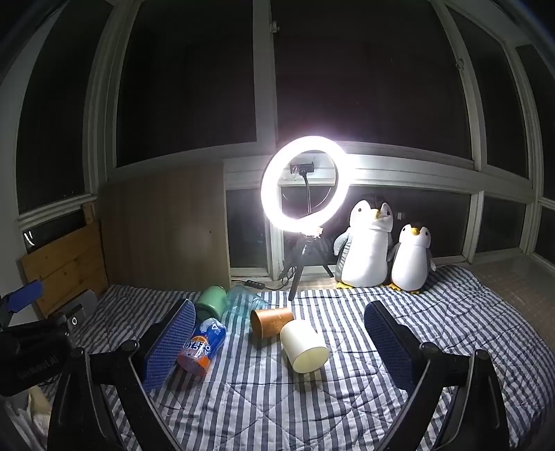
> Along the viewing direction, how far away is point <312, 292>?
Around 65.4 centimetres
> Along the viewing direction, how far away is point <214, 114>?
Around 60.9 centimetres
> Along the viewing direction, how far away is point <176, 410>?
Around 26.7 centimetres
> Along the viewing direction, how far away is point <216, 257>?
Around 65.8 centimetres
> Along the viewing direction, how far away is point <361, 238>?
Around 64.5 centimetres
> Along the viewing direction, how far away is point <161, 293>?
Around 65.4 centimetres
